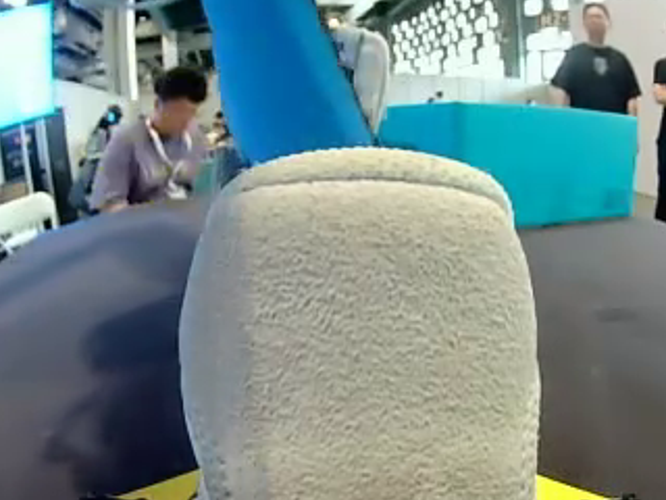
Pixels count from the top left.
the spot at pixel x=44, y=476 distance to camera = 15.1 cm
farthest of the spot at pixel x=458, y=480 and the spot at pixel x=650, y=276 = The spot at pixel x=650, y=276
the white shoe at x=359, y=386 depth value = 6.1 cm
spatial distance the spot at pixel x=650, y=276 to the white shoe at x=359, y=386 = 36.9 cm
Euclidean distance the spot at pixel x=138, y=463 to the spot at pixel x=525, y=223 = 43.9 cm
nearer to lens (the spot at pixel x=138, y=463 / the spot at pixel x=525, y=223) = The spot at pixel x=138, y=463
